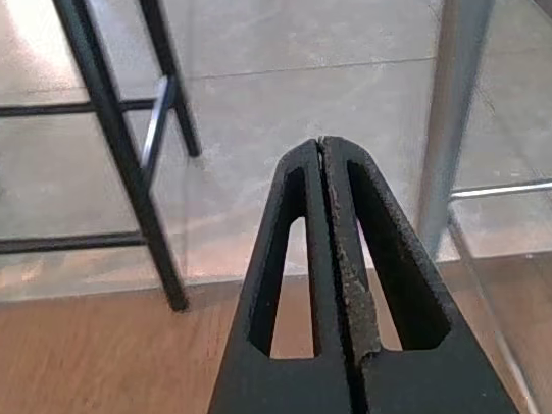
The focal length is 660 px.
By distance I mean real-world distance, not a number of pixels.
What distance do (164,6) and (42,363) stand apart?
3.759ft

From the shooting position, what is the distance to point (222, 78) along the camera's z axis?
4.829 feet

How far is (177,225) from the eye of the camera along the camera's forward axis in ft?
3.671

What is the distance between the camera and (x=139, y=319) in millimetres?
973

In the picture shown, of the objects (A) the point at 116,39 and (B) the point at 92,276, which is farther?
(A) the point at 116,39

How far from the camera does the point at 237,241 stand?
1.088 meters

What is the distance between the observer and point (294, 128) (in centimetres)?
131.8

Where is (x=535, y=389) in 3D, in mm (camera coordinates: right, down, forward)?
(337, 236, 865)

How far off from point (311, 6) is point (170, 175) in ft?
2.473

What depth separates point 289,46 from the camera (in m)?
1.572

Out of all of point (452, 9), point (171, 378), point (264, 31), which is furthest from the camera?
point (264, 31)

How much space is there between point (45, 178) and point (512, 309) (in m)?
0.845

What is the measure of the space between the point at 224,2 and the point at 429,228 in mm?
1105

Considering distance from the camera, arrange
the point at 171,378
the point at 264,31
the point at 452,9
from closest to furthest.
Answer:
the point at 452,9
the point at 171,378
the point at 264,31

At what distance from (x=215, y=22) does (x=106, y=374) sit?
41.44 inches

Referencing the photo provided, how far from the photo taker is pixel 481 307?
0.967 metres

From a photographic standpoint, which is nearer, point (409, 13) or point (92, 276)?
point (92, 276)

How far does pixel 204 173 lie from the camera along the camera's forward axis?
122.1 centimetres

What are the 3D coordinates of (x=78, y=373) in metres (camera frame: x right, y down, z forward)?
(-0.272, 0.228, 0.908)

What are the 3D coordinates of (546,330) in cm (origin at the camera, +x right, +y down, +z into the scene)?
(37.9, 17.3, 93.0)

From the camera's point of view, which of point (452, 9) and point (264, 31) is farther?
point (264, 31)

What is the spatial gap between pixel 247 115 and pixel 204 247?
0.380 m

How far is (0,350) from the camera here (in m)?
0.942
